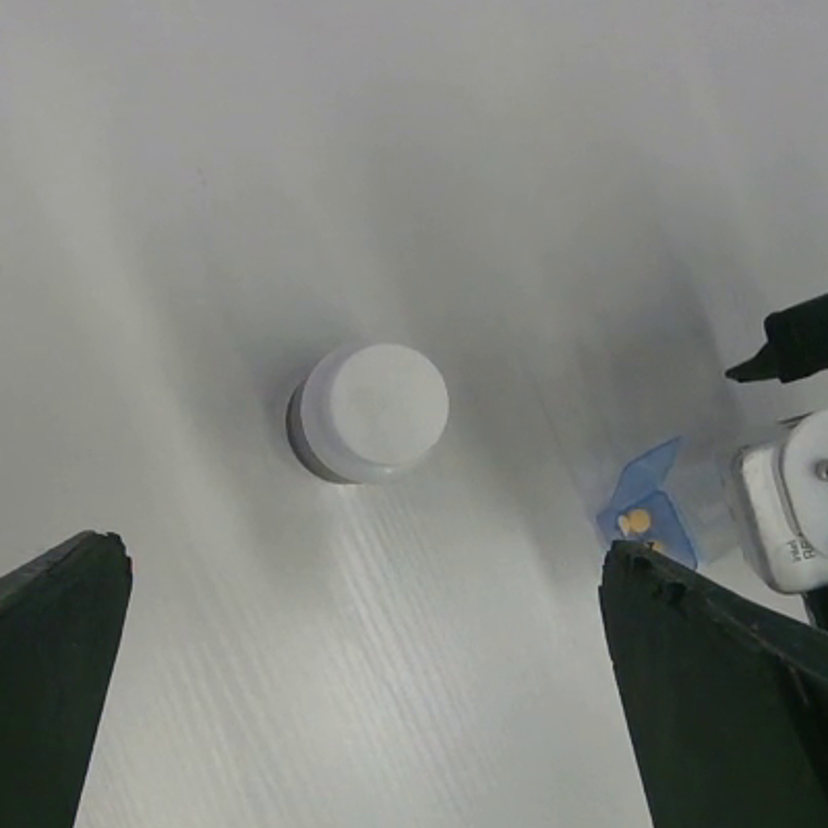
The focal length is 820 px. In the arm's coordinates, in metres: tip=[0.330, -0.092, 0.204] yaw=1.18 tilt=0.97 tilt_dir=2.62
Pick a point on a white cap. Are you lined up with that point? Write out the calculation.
White cap: at (367, 412)
Going straight down, the gripper lands at: (283, 535)
Offset right in the picture ~ 0.019 m
Offset up in the picture ~ 0.039 m
Picture right, in the arm's axes = (cos(yaw), sin(yaw)) = (cos(1.18), sin(1.18)) = (0.381, 0.925)
Picture up, in the arm's axes = (-sin(yaw), cos(yaw)) = (-0.925, 0.381)
Move = offset right * picture right + offset up * picture up = 0.019 * (0.381, 0.925) + 0.039 * (-0.925, 0.381) = (-0.029, 0.032) m
Target = tip + move = (0.330, -0.092) + (-0.029, 0.032) = (0.301, -0.060) m
Distance to move = sqrt((-0.029)**2 + 0.032**2) = 0.043 m
Lined up (within 0.02 m)? 0.043 >= 0.02, so no
